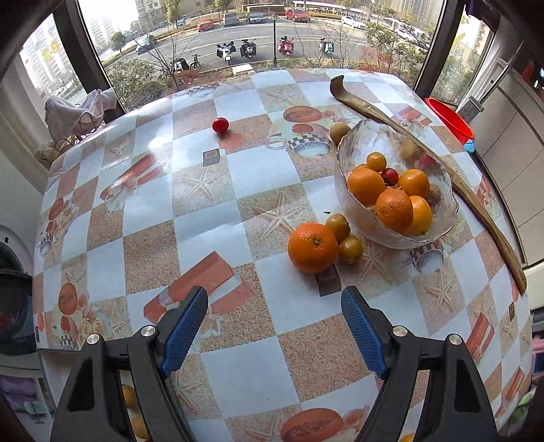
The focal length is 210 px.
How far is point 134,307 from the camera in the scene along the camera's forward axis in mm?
157

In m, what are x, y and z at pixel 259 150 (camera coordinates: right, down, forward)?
(-0.016, -0.092, 0.222)

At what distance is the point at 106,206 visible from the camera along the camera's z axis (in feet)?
0.66

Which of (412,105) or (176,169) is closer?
(176,169)

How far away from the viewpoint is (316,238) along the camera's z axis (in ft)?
0.48

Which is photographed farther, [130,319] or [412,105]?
[412,105]

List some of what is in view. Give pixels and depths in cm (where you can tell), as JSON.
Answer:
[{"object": "checkered tablecloth", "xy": [237, 169], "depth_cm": 21.2}, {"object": "loose orange", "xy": [313, 247], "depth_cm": 14.7}, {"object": "glass bowl", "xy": [394, 190]}]

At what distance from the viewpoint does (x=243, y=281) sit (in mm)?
168

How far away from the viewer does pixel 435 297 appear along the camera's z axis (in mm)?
155

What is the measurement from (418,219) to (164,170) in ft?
0.89

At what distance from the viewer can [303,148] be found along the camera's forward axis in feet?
0.73

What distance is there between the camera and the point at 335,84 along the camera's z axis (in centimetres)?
25.3

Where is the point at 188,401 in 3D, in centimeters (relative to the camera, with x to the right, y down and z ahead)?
(-7.3, 14.5, 12.5)

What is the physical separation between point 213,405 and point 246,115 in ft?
1.06

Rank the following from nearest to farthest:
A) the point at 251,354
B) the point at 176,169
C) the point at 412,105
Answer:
the point at 251,354 → the point at 176,169 → the point at 412,105

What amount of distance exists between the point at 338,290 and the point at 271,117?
0.22 m

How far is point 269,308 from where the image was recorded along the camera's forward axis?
15.9 centimetres

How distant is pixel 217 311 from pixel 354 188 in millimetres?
154
